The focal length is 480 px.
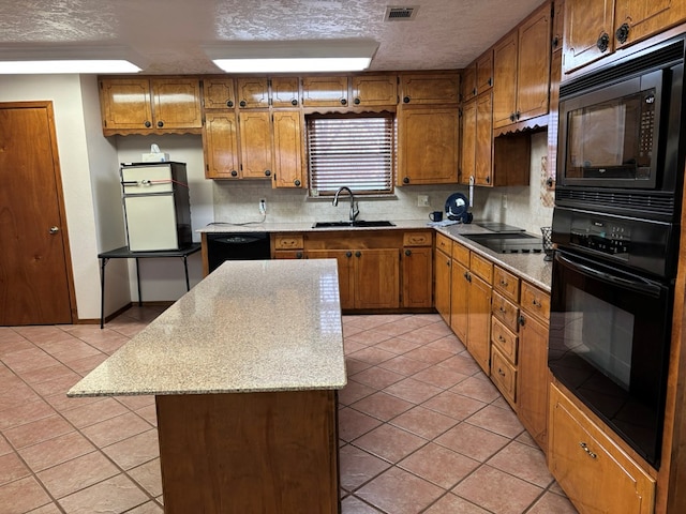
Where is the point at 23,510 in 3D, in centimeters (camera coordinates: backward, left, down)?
(-206, 137, 108)

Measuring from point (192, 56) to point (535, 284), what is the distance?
3218 mm

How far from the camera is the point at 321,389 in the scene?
1.28m

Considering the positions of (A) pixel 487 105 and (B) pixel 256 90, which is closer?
(A) pixel 487 105

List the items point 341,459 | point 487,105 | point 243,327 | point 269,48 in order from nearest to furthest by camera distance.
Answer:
point 243,327 → point 341,459 → point 269,48 → point 487,105

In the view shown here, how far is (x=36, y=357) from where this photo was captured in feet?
12.7

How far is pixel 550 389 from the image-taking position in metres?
2.06

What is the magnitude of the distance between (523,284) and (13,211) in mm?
4571

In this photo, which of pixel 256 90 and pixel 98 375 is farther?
pixel 256 90

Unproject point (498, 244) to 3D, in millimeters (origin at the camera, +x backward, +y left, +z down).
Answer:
(-3332, -1075, -85)

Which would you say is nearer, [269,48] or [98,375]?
[98,375]

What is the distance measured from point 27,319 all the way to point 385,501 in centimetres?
422

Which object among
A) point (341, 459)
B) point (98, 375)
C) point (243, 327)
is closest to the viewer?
point (98, 375)

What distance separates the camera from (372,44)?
2.94 meters

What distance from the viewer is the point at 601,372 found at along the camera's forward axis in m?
1.62

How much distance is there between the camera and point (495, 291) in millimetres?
2887

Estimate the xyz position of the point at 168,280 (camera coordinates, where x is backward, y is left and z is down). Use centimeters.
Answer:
(-523, 188, 25)

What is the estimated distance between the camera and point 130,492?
7.08 feet

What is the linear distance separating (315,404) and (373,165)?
395cm

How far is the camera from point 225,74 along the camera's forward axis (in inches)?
179

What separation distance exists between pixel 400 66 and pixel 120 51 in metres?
2.42

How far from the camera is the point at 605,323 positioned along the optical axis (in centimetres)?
160

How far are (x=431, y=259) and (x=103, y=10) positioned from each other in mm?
3226
